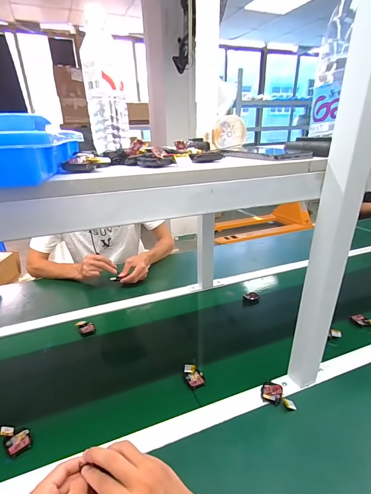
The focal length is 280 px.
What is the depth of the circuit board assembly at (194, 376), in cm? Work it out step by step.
Edge pixels: (194, 364), (194, 389)
Physical span ≈ 5.3 cm
Span in the image = 389 - 364 = 25 px
Depth = focal length × physical span / span in the image = 280 × 5.3 / 25 = 59.4 cm
